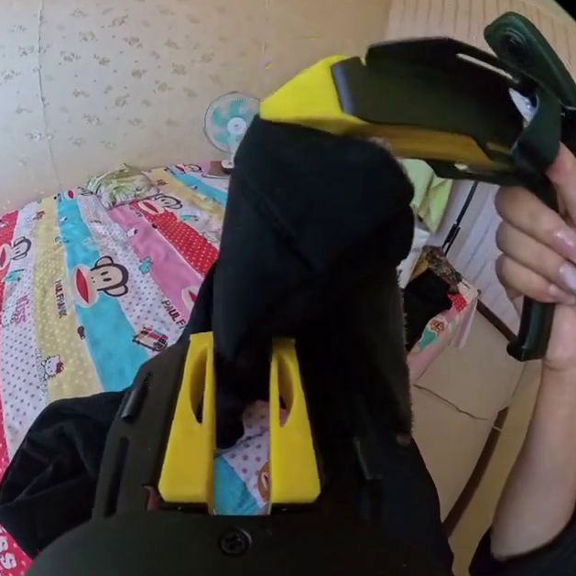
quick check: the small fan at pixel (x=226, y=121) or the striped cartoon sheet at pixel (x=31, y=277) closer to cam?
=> striped cartoon sheet
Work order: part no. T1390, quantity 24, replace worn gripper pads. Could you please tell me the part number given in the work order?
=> T1390
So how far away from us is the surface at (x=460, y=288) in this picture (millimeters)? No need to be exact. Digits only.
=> 779
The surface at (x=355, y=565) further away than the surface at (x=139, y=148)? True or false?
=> false
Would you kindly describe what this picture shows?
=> Yellow-tipped grippers, one of them held by a hand, are handling a piece of black fabric above a bed with a colourful striped cartoon-monkey sheet.
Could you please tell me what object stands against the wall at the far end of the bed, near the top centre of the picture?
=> A small fan
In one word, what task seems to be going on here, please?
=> Folding
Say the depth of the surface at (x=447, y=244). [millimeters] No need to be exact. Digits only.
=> 1784
